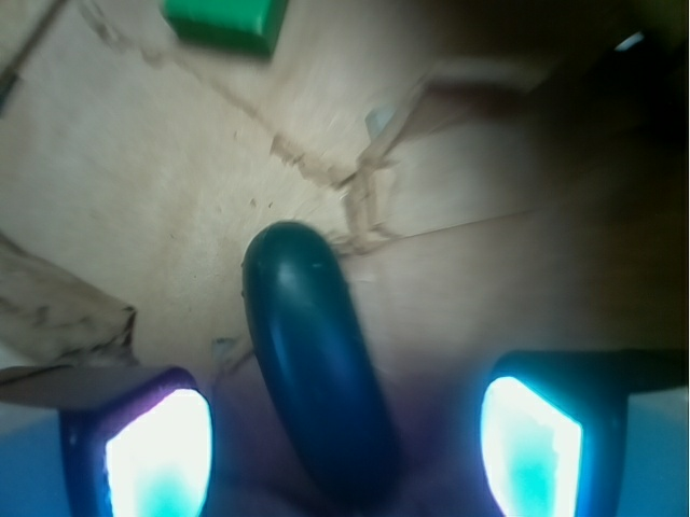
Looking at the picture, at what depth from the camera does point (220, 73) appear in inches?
3.97

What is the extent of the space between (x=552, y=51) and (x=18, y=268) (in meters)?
0.168

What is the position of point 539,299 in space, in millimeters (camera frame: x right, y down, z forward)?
(61, 10, 99)

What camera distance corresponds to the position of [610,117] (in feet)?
0.333

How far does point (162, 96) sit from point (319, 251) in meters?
0.068

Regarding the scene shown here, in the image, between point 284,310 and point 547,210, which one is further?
point 547,210

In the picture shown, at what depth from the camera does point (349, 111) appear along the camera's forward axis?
0.103m

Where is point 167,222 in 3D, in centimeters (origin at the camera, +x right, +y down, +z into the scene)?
(-4.5, -1.2, 9.9)

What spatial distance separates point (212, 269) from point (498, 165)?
0.087m

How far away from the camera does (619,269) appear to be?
0.100m

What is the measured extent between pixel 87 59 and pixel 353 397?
0.391 feet

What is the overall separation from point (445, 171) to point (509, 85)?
2.7 cm

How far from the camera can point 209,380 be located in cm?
9.7

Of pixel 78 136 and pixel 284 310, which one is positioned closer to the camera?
pixel 284 310

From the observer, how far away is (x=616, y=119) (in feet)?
0.333

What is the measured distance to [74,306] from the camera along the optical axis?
0.305 ft

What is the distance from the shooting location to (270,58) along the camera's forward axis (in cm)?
10.2

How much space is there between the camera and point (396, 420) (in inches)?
3.86

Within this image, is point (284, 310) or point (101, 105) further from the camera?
point (101, 105)

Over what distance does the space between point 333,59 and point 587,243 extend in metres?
0.092

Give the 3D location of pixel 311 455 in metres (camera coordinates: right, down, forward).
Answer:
(-0.004, 0.042, 0.077)
